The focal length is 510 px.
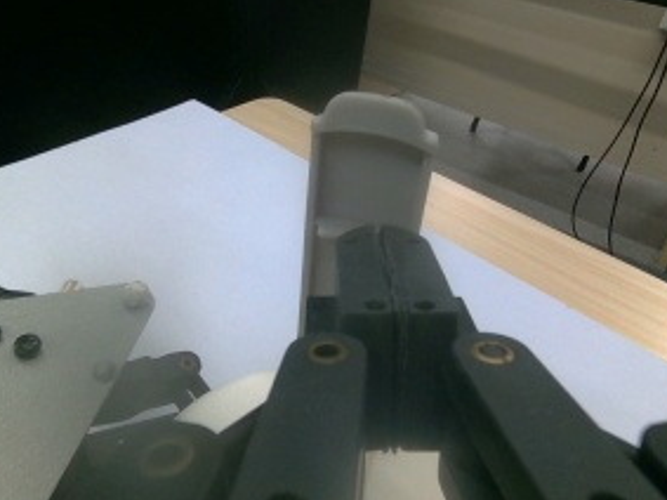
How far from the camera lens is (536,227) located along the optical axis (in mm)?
420

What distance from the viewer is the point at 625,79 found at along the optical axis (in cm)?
118.9

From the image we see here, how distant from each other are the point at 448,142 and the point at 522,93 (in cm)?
48.5

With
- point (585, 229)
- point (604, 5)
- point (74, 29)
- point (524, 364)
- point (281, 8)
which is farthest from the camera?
point (585, 229)

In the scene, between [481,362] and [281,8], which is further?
[281,8]

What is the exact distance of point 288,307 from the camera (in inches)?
12.17

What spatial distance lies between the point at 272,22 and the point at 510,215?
691mm

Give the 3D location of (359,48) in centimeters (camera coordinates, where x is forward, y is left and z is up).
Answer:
(122.1, -6.3, 48.6)

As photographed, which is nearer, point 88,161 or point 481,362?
point 481,362

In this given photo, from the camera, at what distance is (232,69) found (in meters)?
0.919

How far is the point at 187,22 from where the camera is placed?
0.798 metres

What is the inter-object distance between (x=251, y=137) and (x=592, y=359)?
1.061 feet

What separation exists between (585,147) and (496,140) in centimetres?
55.4

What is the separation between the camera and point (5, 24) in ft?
1.992

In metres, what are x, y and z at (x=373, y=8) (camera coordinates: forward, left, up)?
(1.476, -0.118, 0.706)

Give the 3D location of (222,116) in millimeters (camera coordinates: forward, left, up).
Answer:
(490, 106, 128)

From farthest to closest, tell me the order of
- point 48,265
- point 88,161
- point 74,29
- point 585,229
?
1. point 585,229
2. point 74,29
3. point 88,161
4. point 48,265

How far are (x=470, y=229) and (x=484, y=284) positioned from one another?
0.300 feet

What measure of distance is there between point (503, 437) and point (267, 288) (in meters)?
0.271

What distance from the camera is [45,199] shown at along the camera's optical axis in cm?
37.8

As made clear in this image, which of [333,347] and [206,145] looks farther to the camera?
[206,145]

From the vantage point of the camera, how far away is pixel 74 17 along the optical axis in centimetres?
66.4

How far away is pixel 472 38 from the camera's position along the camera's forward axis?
135.4 centimetres
